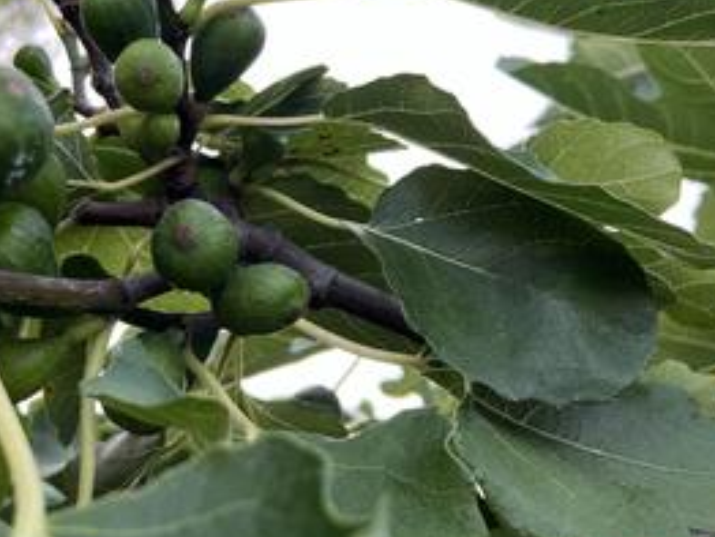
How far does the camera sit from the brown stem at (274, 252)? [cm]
72.8
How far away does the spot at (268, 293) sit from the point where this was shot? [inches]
26.8
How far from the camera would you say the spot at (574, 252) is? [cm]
71.2
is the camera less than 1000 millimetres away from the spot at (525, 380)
yes
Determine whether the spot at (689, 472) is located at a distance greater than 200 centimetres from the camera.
no
